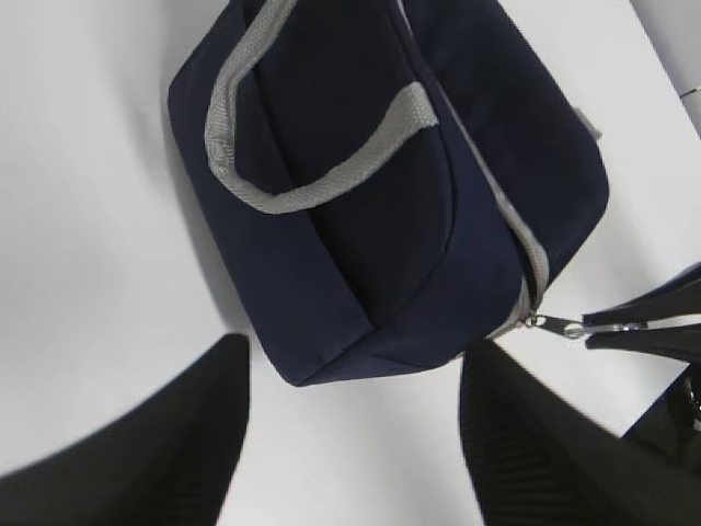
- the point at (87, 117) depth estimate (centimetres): 36
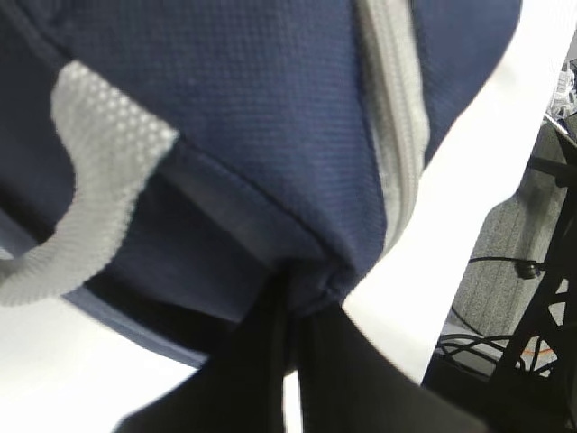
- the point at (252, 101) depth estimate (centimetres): 9
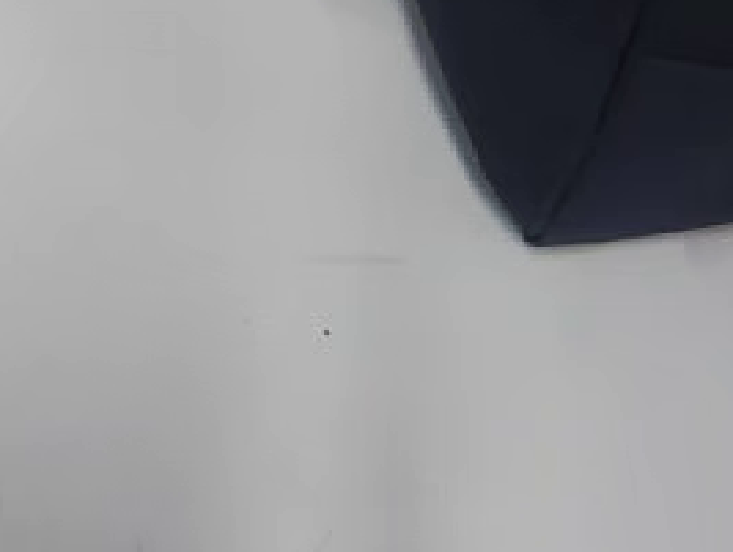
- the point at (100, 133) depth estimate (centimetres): 47
